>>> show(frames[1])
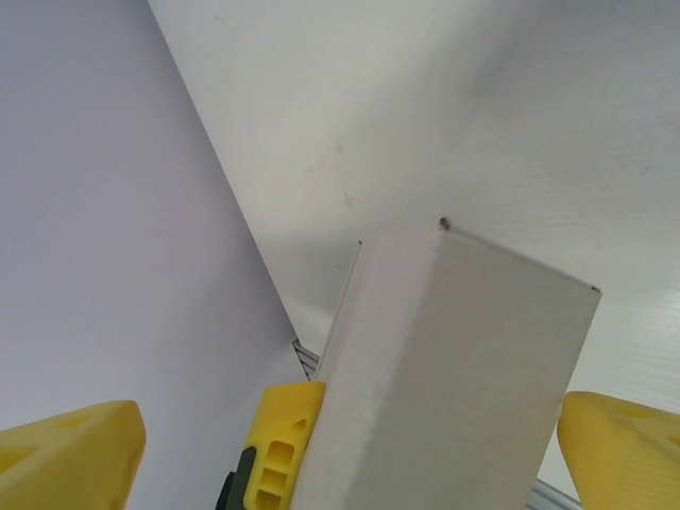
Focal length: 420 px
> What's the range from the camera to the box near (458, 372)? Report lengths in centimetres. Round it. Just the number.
8
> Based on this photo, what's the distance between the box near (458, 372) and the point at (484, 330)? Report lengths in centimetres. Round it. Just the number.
1
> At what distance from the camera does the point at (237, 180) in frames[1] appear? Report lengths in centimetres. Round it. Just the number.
66
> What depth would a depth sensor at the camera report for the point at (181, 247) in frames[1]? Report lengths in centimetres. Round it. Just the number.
66
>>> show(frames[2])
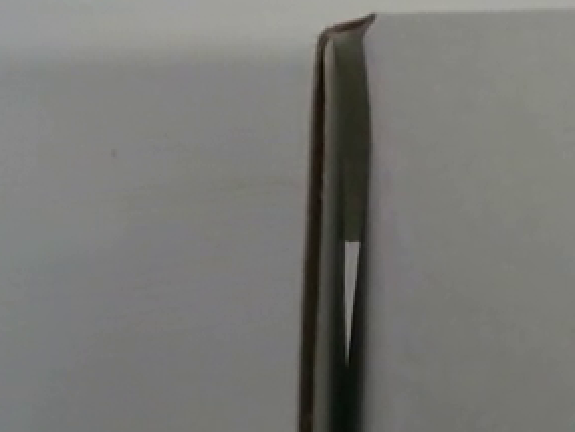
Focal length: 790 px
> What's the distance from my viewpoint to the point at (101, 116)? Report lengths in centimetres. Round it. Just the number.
28
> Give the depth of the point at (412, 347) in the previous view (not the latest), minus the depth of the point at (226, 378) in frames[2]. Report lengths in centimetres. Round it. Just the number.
-15
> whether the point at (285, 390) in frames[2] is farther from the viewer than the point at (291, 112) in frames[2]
nope
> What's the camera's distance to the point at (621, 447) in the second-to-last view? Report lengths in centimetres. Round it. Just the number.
7
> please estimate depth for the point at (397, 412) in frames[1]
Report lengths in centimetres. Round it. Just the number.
8
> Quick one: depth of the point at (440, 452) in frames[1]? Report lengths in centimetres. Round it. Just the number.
8
